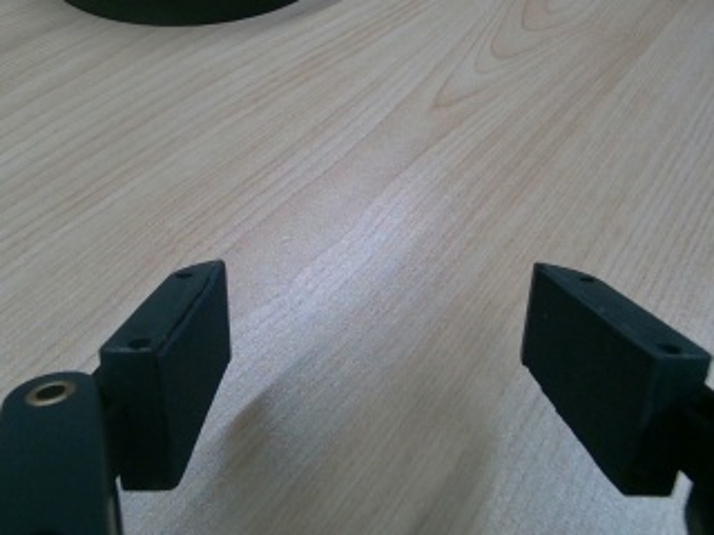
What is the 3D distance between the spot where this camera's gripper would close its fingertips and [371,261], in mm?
27

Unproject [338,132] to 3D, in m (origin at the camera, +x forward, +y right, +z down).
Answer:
(0.172, -0.007, -0.048)

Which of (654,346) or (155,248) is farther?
(155,248)

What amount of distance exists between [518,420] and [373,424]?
0.034 meters

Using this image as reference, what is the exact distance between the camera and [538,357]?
9.9cm

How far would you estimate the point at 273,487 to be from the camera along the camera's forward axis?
103mm

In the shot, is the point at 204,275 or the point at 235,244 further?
the point at 235,244

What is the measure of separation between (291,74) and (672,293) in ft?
0.497

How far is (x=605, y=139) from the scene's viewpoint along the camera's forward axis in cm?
17.9

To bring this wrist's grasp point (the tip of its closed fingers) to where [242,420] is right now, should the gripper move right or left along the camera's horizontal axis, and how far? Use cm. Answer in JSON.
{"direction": "left", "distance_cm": 3.0}

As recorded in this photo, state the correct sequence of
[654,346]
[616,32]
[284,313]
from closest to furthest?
[654,346] → [284,313] → [616,32]

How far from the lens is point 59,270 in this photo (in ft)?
0.427

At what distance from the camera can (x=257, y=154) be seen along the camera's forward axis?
0.163 meters

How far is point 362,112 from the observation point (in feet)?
0.589

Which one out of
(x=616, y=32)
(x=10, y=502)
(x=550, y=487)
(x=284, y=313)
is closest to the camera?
(x=10, y=502)

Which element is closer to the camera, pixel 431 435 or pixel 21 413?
pixel 21 413

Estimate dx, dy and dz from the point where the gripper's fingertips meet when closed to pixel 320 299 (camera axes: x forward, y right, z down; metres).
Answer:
(0.017, -0.013, 0.001)

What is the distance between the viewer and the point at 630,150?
6.92 inches

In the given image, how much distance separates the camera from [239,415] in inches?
4.37

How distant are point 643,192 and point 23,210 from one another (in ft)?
0.647

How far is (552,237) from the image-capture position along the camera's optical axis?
5.90 inches

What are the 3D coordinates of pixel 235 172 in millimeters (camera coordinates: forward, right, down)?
(157, -40, -31)

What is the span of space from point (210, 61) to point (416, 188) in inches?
4.12

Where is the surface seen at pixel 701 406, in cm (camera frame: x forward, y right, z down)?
(6.9, 4.7, 1.9)

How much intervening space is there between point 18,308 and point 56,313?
1.0 centimetres

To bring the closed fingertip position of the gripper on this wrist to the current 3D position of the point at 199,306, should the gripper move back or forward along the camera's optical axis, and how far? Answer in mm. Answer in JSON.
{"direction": "back", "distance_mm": 35}

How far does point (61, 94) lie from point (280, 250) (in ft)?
0.372
